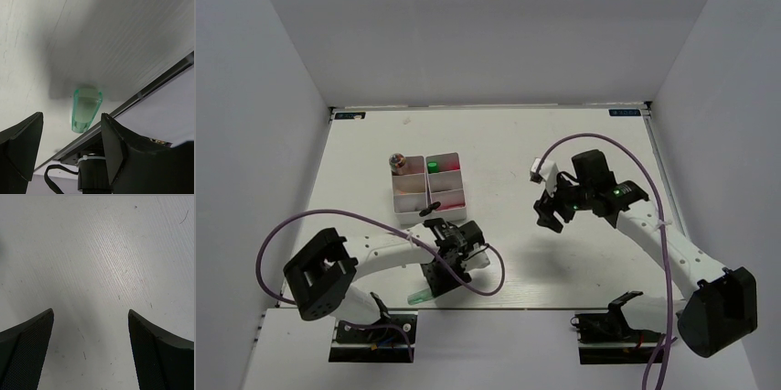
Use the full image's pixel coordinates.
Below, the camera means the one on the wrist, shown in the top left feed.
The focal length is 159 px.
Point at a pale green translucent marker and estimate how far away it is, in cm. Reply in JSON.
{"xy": [86, 109], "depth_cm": 16.1}
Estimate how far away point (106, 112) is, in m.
0.184
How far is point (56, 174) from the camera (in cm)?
48.5
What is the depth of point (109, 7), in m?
0.090
